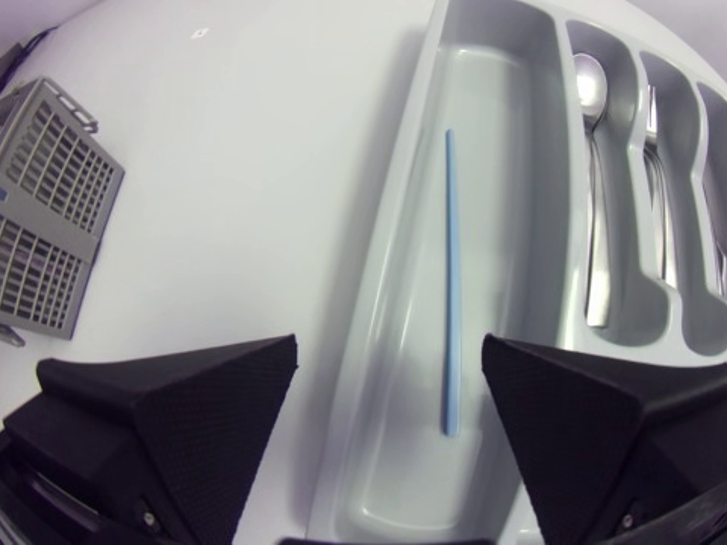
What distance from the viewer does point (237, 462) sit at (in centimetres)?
7.1

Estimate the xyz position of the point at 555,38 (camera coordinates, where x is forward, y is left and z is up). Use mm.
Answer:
(159, -121, 152)

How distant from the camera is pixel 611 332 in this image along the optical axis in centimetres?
15.9

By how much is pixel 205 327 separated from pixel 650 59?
36.7 cm

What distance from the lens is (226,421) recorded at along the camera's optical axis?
68mm

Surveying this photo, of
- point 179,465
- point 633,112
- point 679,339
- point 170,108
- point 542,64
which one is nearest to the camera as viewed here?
point 179,465

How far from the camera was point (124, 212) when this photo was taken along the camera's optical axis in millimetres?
212

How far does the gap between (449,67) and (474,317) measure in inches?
7.06

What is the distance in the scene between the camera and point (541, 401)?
6.9 cm

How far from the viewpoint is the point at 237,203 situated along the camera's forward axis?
20.3 cm

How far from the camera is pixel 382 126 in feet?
0.689

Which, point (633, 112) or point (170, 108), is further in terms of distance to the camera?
point (170, 108)

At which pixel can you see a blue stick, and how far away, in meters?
[449,288], 0.174 meters

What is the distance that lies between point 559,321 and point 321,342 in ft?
0.376

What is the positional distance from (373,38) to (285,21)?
9.6cm

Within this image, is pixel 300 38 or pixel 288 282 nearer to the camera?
pixel 288 282

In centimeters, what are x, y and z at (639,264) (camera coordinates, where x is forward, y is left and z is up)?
(14.6, -15.2, 0.3)

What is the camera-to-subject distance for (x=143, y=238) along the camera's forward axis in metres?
0.204
